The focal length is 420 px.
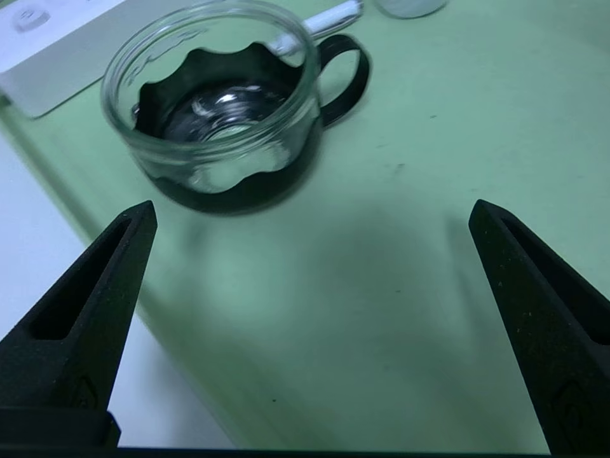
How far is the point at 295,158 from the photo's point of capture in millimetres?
156

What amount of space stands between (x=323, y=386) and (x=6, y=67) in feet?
0.656

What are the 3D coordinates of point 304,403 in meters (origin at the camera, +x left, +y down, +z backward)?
(0.001, 0.056, -0.132)

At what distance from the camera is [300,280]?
0.155 m

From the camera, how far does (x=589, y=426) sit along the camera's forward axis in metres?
0.078

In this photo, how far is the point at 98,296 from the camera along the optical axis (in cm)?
8.5

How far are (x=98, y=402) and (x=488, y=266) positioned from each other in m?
0.106

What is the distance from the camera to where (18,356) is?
0.070m

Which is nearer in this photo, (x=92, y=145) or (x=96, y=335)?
(x=96, y=335)

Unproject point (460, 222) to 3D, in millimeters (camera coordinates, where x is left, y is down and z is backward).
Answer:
(-60, -2, -164)

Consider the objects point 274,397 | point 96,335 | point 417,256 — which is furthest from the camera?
point 417,256

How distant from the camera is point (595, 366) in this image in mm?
77

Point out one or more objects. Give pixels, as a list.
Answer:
- glass dish (222, 120)

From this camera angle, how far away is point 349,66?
21.6 centimetres

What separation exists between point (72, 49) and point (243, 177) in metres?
0.130

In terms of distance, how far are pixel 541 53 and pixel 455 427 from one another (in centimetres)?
18.2

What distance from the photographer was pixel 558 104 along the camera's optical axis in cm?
19.3
